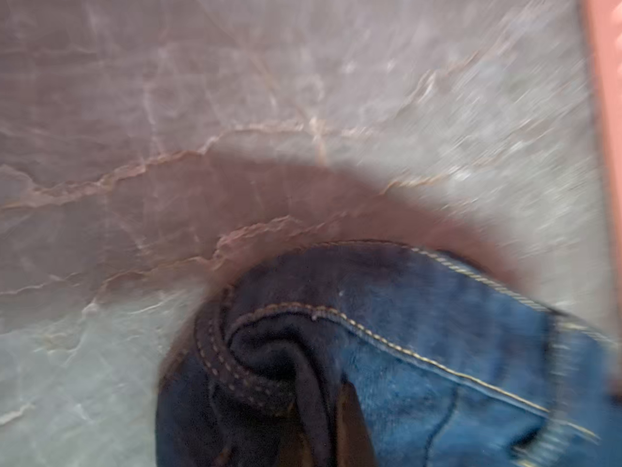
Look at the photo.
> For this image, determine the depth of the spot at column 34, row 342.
About 4.8 inches.
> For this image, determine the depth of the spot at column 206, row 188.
About 5.3 inches.
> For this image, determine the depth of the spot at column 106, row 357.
About 5.1 inches.
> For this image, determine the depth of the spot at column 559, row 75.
About 7.4 inches.
